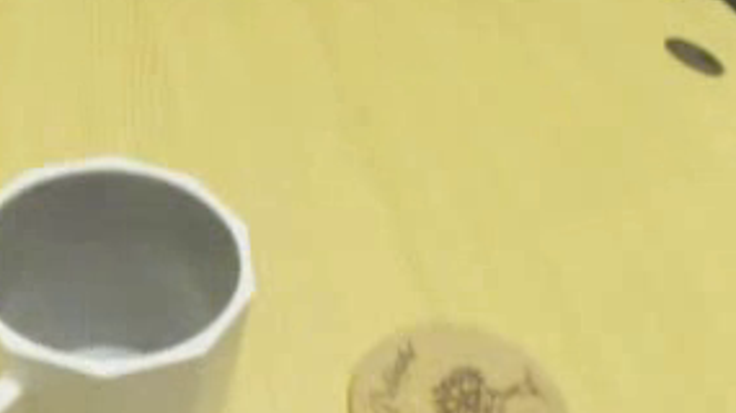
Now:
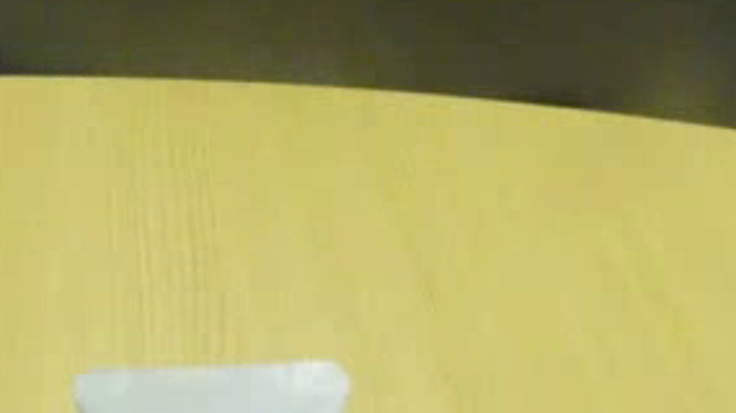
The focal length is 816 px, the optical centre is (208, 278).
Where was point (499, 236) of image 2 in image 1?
[384, 14]
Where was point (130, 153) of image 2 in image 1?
out of view
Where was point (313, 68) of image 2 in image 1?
out of view
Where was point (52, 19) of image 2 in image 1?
out of view
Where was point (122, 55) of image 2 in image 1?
out of view
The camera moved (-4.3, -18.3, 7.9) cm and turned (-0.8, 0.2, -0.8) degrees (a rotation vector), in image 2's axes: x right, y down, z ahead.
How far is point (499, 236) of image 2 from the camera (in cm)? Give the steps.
Same point in image 1: (384, 14)
Lens distortion: too large to triangulate
Depth ~ 43.9 cm
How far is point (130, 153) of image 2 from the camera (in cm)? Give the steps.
Same point in image 1: out of view, so can't triangulate
Depth ~ 45.3 cm
